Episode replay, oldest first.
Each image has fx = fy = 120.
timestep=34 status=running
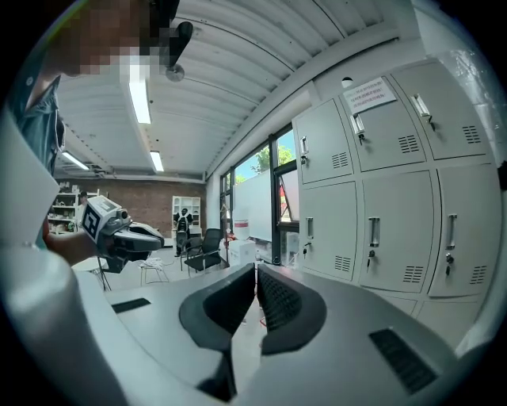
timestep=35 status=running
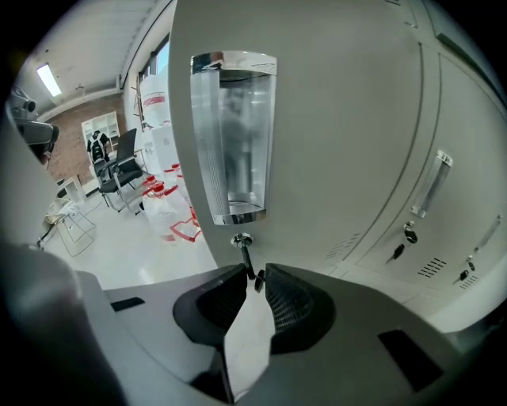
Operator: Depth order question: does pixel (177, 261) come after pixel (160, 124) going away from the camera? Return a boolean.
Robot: False
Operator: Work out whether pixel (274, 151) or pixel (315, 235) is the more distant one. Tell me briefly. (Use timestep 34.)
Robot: Pixel (274, 151).
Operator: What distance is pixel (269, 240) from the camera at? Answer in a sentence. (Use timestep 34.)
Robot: The depth is 2.06 meters.
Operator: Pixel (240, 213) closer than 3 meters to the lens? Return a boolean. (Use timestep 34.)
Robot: True
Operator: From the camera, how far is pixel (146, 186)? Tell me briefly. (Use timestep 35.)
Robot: Estimated at 0.70 meters.
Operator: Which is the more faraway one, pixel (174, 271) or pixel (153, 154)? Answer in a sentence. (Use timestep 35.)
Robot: That's pixel (153, 154).
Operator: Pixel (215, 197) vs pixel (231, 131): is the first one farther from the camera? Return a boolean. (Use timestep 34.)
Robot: True
